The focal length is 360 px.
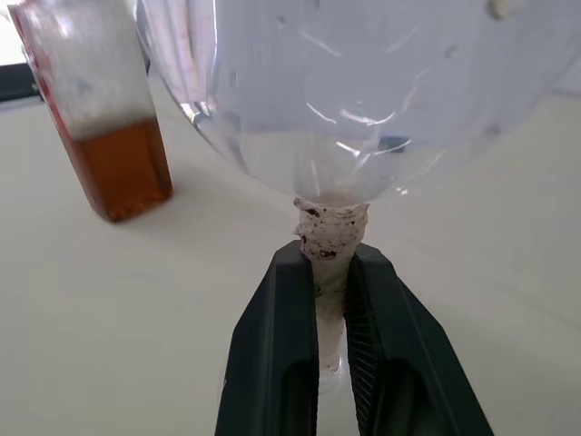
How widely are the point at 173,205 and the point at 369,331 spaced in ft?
0.73

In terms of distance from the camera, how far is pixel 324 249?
78mm

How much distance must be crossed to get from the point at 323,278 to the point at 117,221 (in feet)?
0.69

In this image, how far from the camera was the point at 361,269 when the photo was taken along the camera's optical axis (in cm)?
7.7

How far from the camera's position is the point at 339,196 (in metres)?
0.07

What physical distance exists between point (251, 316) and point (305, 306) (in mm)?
10

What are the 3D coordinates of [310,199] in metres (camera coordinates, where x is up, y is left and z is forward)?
(0.004, -0.005, 0.074)

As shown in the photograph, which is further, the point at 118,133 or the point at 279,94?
the point at 118,133

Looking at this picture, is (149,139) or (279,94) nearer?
(279,94)

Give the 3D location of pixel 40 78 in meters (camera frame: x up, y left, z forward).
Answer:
(0.074, 0.131, 0.189)

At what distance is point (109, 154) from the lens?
0.748ft

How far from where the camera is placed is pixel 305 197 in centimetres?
7.4

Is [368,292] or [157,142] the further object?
[157,142]

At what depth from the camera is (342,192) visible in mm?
73

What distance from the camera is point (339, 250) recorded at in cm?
7.9

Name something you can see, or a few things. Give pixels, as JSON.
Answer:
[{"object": "wine glass", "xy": [363, 90]}]

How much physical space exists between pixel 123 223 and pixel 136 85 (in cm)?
9.3

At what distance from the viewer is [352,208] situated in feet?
0.24
